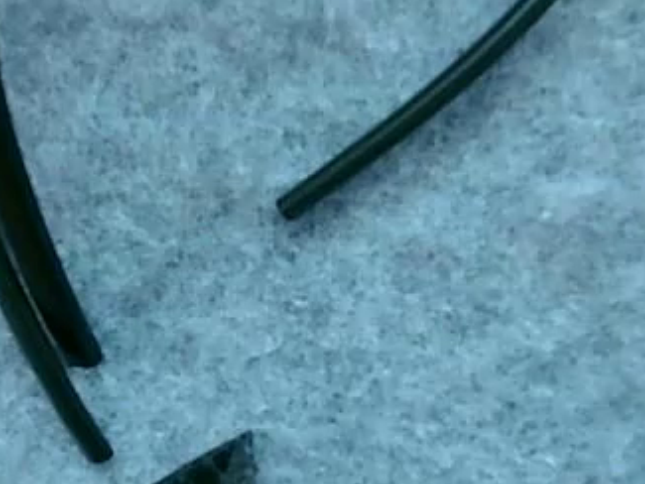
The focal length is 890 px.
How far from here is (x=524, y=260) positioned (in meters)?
0.111

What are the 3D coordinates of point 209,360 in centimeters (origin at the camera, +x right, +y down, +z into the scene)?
(-1.5, 1.6, 11.8)

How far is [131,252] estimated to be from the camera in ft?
0.384

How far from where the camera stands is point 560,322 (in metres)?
0.112

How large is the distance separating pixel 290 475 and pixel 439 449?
0.020 meters

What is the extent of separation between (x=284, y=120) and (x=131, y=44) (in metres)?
0.021

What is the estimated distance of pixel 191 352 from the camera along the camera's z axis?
118mm

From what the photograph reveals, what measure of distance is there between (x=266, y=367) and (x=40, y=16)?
0.052 m

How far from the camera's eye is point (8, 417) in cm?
12.2

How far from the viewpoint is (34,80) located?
11.6 cm

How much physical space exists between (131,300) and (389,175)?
1.47 inches

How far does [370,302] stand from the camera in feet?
0.375

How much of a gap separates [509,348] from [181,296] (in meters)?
0.043

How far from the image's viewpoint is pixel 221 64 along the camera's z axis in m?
0.113

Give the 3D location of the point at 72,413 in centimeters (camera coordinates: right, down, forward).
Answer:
(-3.4, 2.3, 11.8)

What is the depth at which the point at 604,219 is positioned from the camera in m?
0.110

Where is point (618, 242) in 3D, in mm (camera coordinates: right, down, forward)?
(36, 0, 110)

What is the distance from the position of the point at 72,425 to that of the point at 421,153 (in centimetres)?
5.8
